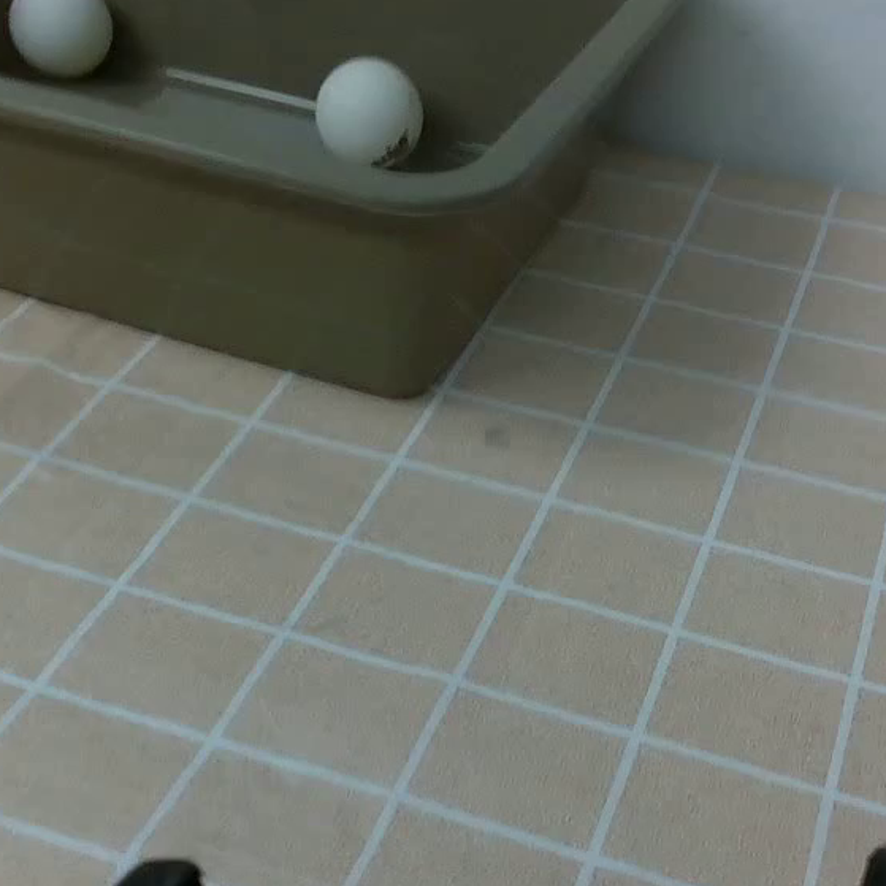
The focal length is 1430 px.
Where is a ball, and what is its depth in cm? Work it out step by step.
Pixel: (371, 110)
Edges: (318, 104), (421, 118)
Span in the image = sqrt((421 - 318)**2 + (118 - 104)**2) = 104 px
True span ~ 3.9 cm
Depth = focal length * true span / span in the image = 1430 * 3.9 / 104 = 53.6 cm
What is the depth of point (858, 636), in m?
0.385
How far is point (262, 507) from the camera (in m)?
0.410
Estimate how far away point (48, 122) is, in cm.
38.7
